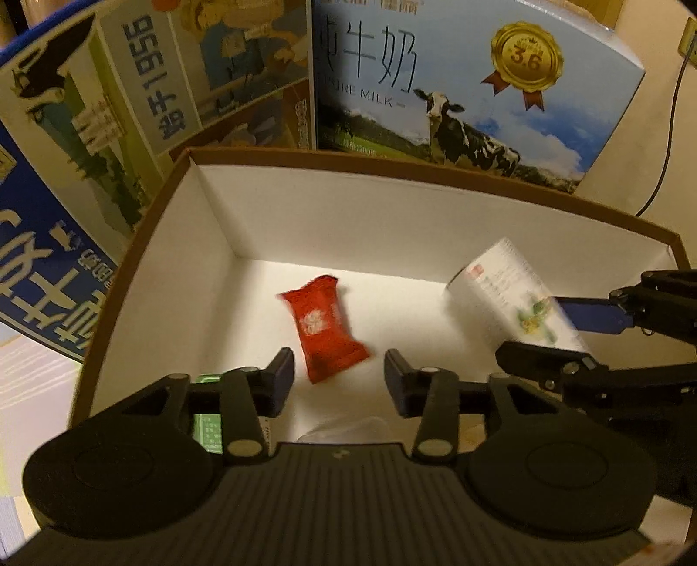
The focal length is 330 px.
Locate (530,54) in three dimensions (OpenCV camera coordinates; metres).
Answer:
(0.113, -0.133, 0.136)

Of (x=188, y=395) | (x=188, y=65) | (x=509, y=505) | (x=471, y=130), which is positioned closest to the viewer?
(x=509, y=505)

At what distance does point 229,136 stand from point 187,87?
5.0 cm

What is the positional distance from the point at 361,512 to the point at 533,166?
23.6cm

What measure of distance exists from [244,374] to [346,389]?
127mm

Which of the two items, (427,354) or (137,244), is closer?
(137,244)

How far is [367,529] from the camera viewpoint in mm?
40

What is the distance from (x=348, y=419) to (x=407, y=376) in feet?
0.372

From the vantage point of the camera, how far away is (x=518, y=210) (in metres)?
0.162

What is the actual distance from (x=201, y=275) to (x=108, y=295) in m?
0.084

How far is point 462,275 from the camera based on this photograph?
6.06 inches

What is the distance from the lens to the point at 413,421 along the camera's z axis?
200 millimetres

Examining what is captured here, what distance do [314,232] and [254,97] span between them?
3.89 inches

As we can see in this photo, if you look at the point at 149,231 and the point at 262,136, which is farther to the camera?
the point at 262,136

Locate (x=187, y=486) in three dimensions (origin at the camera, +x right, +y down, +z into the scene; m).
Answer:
(-0.028, 0.038, 0.045)

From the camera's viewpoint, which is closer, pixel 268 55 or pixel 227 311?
pixel 268 55

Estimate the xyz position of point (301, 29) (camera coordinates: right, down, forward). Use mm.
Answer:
(-25, -156, 160)

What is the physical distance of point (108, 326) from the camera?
11.7cm

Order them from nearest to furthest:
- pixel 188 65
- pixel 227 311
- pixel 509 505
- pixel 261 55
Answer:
pixel 509 505
pixel 188 65
pixel 261 55
pixel 227 311

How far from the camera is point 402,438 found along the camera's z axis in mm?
194

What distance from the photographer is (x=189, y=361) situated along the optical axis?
19.0cm

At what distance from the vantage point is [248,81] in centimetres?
16.6

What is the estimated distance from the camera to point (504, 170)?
21.4 centimetres
